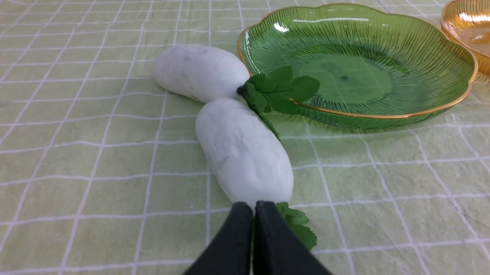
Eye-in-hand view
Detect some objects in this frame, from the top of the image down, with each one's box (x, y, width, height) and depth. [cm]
- green plate: [238, 4, 240, 125]; 41.9 cm
- white eggplant: [153, 44, 97, 59]; 32.4 cm
- white eggplant: [195, 98, 99, 111]; 23.6 cm

